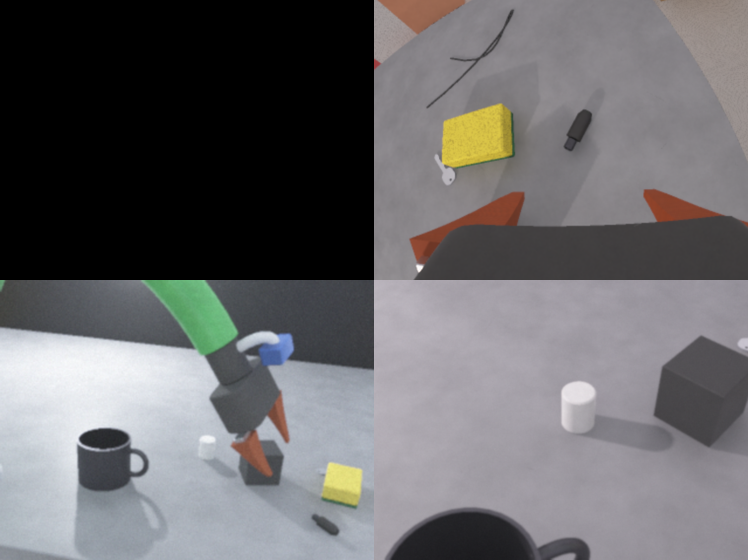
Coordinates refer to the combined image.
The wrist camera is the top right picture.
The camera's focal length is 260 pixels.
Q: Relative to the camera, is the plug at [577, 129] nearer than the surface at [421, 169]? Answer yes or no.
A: yes
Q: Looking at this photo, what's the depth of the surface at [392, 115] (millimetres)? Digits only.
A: 403
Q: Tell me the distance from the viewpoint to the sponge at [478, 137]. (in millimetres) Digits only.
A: 286
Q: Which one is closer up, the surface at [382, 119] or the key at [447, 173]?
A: key at [447, 173]
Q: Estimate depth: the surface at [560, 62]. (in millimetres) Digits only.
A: 322
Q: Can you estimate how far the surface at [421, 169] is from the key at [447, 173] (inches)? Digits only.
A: 2.3
